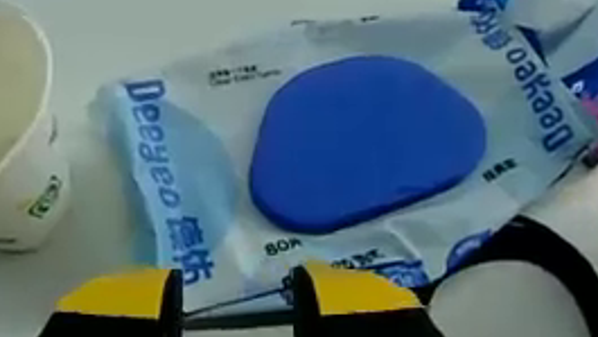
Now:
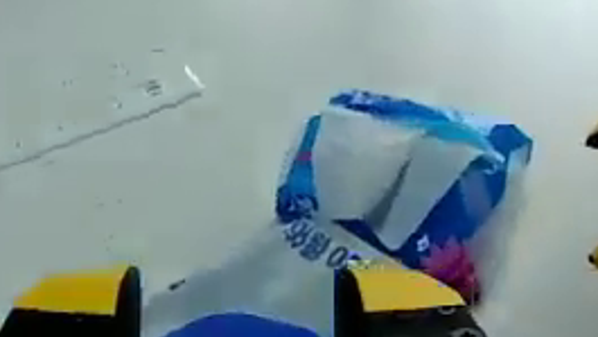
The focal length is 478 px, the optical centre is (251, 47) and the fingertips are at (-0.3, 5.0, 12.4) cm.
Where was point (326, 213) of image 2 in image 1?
[512, 17]
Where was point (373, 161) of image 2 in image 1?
out of view
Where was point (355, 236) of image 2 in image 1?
[531, 47]
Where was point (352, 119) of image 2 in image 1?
out of view
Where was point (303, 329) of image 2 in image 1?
[469, 102]
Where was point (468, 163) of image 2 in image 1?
out of view
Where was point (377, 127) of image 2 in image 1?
out of view
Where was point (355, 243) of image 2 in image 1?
[531, 52]
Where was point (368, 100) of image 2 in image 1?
out of view
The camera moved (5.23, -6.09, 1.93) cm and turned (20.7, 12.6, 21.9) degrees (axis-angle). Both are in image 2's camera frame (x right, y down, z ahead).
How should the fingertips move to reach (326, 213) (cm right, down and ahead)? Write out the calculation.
In image 1: (512, 17)
Lens distortion: too large to triangulate
Depth by eye ≈ 25.2 cm
Right of the camera ≈ 4.1 cm
Down from the camera ≈ 9.2 cm
Offset = (right, down, depth) - fingertips = (4.1, 9.2, 25.2) - (-0.3, 5.0, 12.4) = (4.4, 4.2, 12.8) cm
Between the fingers? no
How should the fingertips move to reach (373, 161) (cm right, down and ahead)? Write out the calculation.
In image 1: out of view, so can't triangulate
Depth by eye ≈ 24.3 cm
Right of the camera ≈ 6.5 cm
Down from the camera ≈ 6.1 cm
Offset = (right, down, depth) - fingertips = (6.5, 6.1, 24.3) - (-0.3, 5.0, 12.4) = (6.8, 1.1, 11.9) cm
Between the fingers? no
